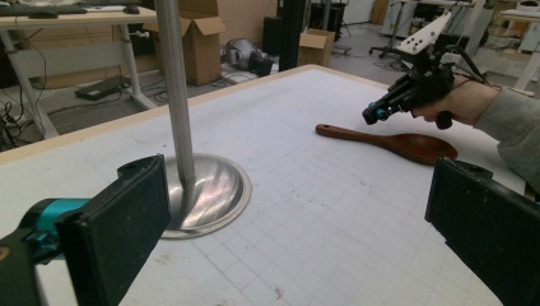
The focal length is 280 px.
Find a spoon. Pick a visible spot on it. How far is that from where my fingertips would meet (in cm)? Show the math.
Where the fingertips would meet: pixel (293, 171), depth ≈ 11.4 cm
Spoon: pixel (420, 148), depth ≈ 43.2 cm
Forward = object depth − fingertip depth = 43.2 − 11.4 = 31.8 cm
Right of the fingertips ≈ 22.7 cm
Down from the fingertips ≈ -1.5 cm
Total distance = √(forward² + right² + down²) = √(31.8² + 22.7² + (-1.5)²) = 39.1 cm
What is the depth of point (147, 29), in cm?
230.8
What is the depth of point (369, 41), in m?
4.37
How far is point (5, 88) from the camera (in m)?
1.97
